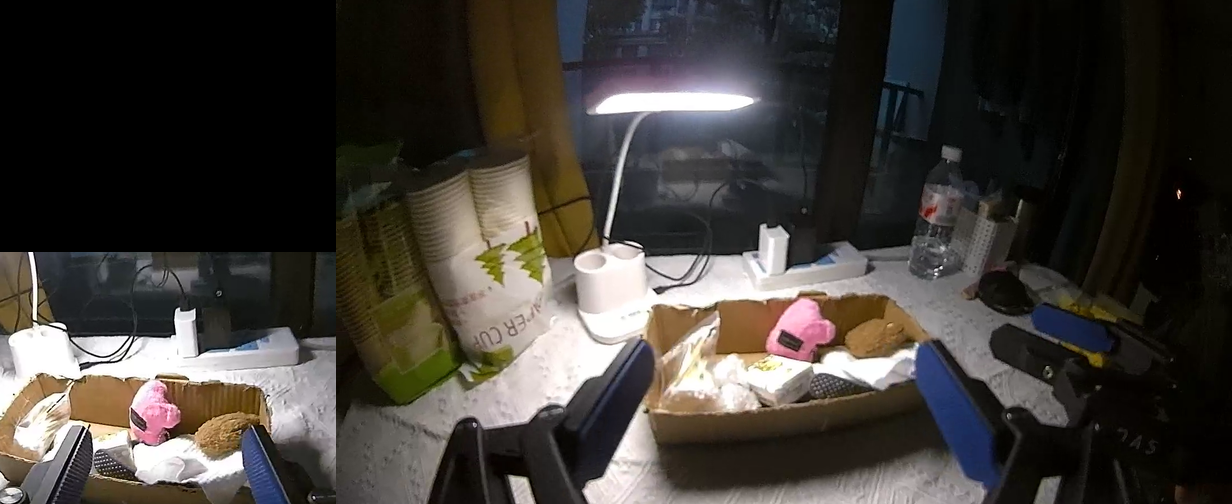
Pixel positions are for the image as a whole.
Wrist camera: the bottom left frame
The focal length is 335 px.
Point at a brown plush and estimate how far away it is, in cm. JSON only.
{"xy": [223, 427], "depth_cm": 27.6}
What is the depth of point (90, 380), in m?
0.365
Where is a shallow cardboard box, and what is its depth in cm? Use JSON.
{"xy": [151, 502], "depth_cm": 24.8}
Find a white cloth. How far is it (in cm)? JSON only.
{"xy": [194, 469], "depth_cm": 21.9}
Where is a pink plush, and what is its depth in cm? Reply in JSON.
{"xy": [153, 412], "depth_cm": 31.7}
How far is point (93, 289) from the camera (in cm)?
62.1
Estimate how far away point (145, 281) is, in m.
0.616
